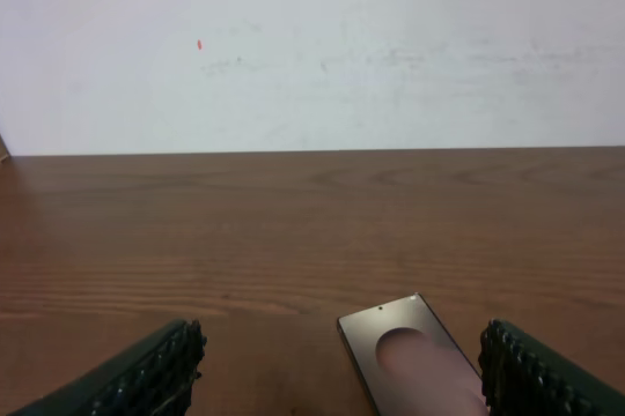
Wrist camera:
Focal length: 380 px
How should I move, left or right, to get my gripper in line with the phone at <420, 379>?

Hmm, right.

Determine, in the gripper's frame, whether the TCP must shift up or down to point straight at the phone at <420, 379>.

Shift down.

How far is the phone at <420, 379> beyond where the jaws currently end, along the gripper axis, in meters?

0.111 meters ahead.

